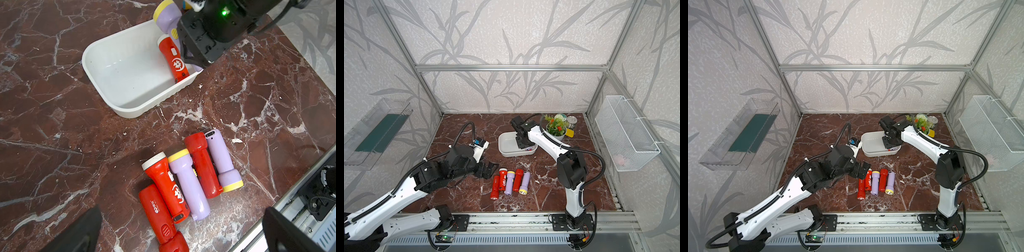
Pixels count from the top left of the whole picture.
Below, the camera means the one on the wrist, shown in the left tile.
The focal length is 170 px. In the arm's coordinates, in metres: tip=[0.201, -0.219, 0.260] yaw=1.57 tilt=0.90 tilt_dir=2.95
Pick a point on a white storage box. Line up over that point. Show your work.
White storage box: pixel (124, 76)
Where the gripper would land: (151, 204)
Offset right in the image ≈ -0.078 m
Offset up in the image ≈ 0.257 m
Image right, in the arm's axes = (cos(yaw), sin(yaw)) = (cos(1.57), sin(1.57)) = (0.001, 1.000)
Image up, in the arm's axes = (-sin(yaw), cos(yaw)) = (-1.000, 0.001)
Move = offset right × image right + offset up × image up = -0.078 × (0.001, 1.000) + 0.257 × (-1.000, 0.001) = (-0.257, -0.078) m
Target = tip + move = (0.201, -0.219) + (-0.257, -0.078) = (-0.056, -0.297) m
Length of the move = √((-0.257)² + (-0.078)²) = 0.269 m
Lined up already (within 0.02 m)? 0.269 ≥ 0.02, so no
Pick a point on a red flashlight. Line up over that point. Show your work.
Red flashlight: pixel (175, 59)
Where the gripper would land: (151, 204)
Offset right in the image ≈ 0.036 m
Offset up in the image ≈ 0.297 m
Image right, in the arm's axes = (cos(yaw), sin(yaw)) = (cos(1.57), sin(1.57)) = (0.001, 1.000)
Image up, in the arm's axes = (-sin(yaw), cos(yaw)) = (-1.000, 0.001)
Move = offset right × image right + offset up × image up = 0.036 × (0.001, 1.000) + 0.297 × (-1.000, 0.001) = (-0.297, 0.036) m
Target = tip + move = (0.201, -0.219) + (-0.297, 0.036) = (-0.096, -0.183) m
Length of the move = √((-0.297)² + 0.036²) = 0.299 m
Lined up already (within 0.02 m)? 0.299 ≥ 0.02, so no
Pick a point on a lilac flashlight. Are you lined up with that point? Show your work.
Lilac flashlight: pixel (168, 15)
Where the gripper would land: (151, 204)
Offset right in the image ≈ 0.001 m
Offset up in the image ≈ 0.277 m
Image right, in the arm's axes = (cos(yaw), sin(yaw)) = (cos(1.57), sin(1.57)) = (0.001, 1.000)
Image up, in the arm's axes = (-sin(yaw), cos(yaw)) = (-1.000, 0.001)
Move = offset right × image right + offset up × image up = 0.001 × (0.001, 1.000) + 0.277 × (-1.000, 0.001) = (-0.277, 0.001) m
Target = tip + move = (0.201, -0.219) + (-0.277, 0.001) = (-0.076, -0.218) m
Length of the move = √((-0.277)² + 0.001²) = 0.277 m
Lined up (within 0.02 m)? 0.277 ≥ 0.02, so no
